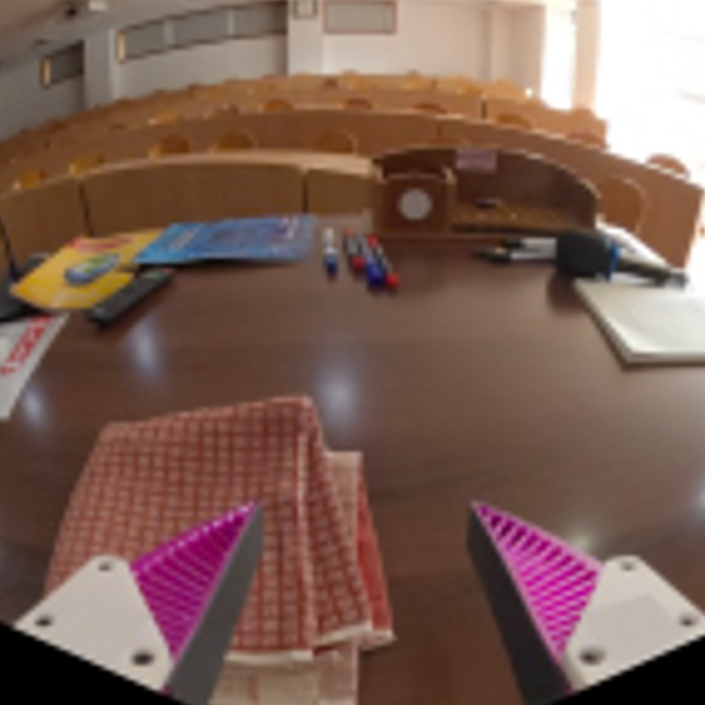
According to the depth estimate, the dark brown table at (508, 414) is 36.1 cm from the camera.
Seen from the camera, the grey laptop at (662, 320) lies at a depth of 47.0 cm.
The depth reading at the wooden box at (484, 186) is 72.4 cm.
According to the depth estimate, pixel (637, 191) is 165.6 cm from the camera.
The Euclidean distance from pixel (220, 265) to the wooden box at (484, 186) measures 47.9 cm.
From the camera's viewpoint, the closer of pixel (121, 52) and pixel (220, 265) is pixel (220, 265).
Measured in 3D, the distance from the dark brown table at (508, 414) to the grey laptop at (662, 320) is 31.2 cm.
